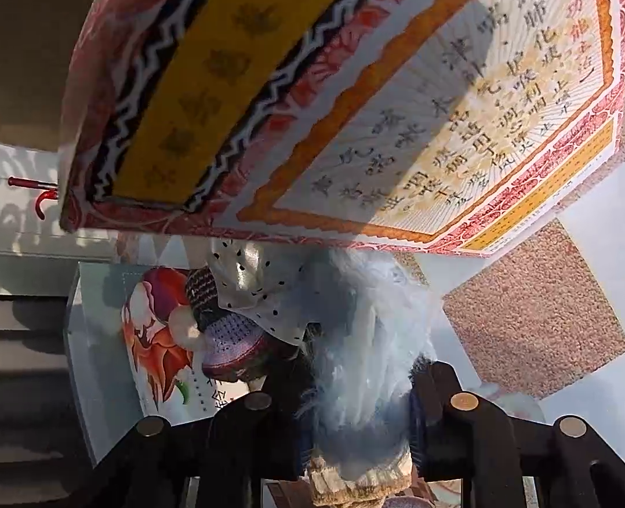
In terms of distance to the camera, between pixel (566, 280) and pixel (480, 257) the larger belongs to pixel (480, 257).
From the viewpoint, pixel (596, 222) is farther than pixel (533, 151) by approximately 0.042 meters.
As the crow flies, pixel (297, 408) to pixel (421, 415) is 0.031 meters.
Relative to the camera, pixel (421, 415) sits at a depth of 0.080 meters.
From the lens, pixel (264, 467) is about 0.070 meters away.
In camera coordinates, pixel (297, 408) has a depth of 0.084 meters.
